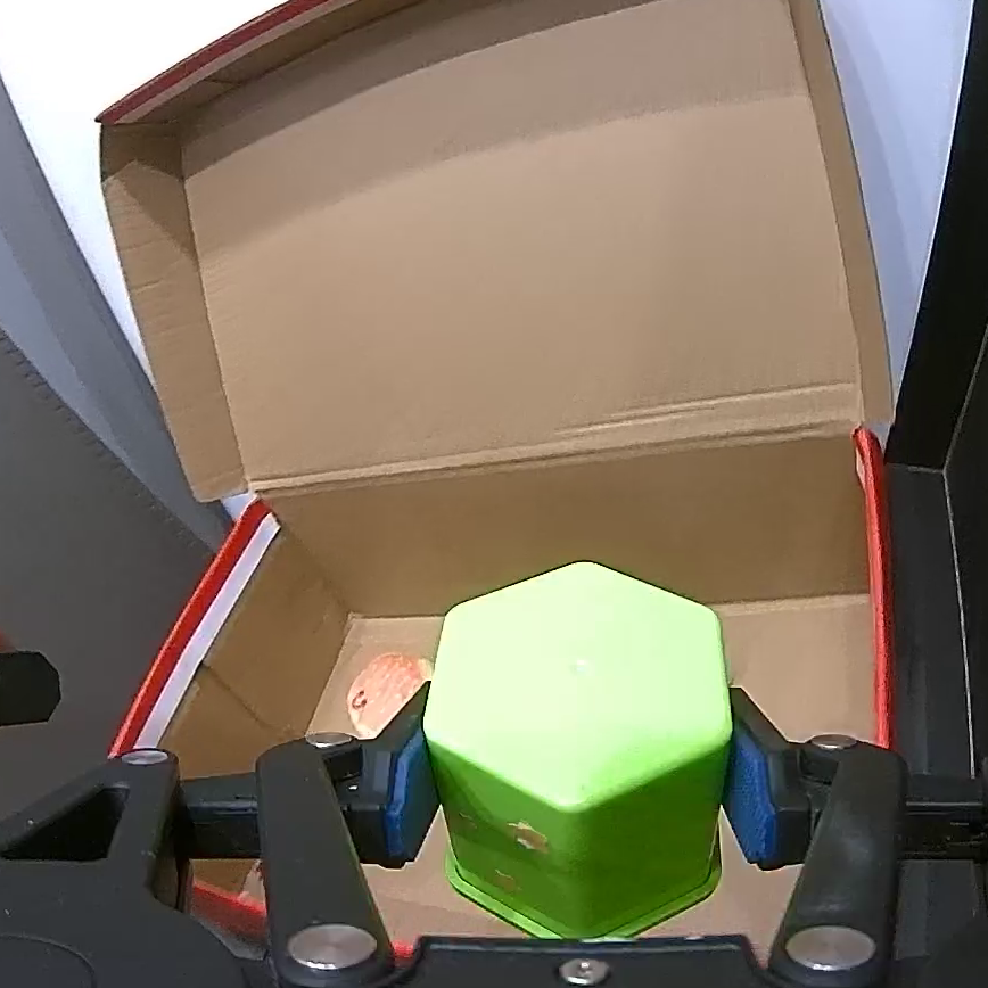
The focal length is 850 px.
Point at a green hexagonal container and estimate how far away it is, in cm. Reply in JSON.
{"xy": [576, 714], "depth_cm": 11.2}
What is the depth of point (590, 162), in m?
0.29
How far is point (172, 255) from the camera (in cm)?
36.2
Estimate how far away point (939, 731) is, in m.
0.31
